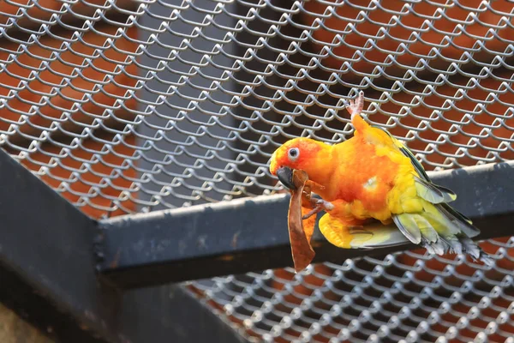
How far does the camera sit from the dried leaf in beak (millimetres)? 933 mm
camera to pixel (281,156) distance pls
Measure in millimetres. 951 mm
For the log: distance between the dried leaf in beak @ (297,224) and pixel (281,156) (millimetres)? 60 mm
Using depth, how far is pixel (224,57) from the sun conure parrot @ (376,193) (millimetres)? 309 mm
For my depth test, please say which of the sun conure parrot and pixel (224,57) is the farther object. pixel (224,57)
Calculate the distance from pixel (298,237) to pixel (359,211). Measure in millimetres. 59 mm
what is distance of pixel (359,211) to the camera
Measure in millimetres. 956 mm
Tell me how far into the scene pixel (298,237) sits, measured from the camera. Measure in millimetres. 935 mm
